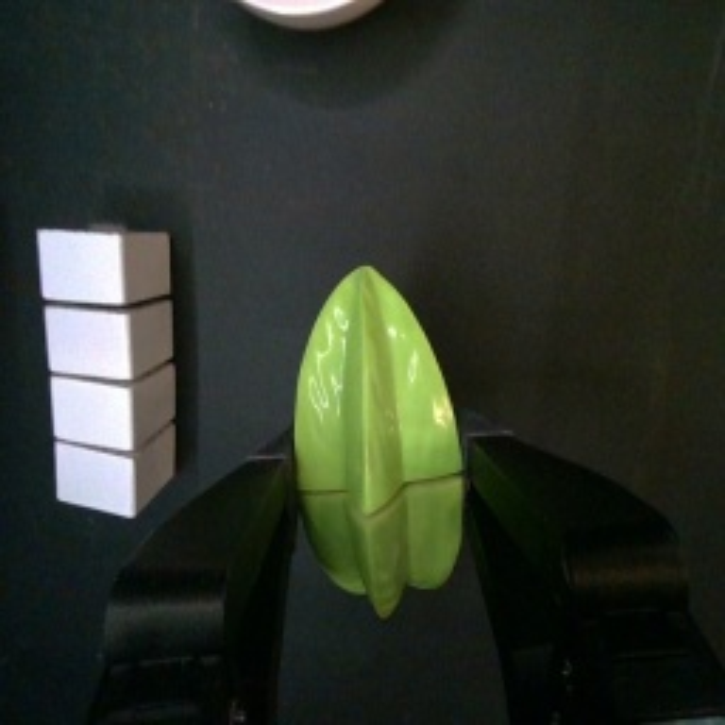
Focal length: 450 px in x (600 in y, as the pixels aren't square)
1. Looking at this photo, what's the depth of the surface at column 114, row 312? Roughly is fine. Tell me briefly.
17cm from the camera.
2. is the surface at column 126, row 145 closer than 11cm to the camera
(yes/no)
No
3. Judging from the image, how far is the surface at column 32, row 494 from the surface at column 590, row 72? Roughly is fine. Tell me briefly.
~29cm
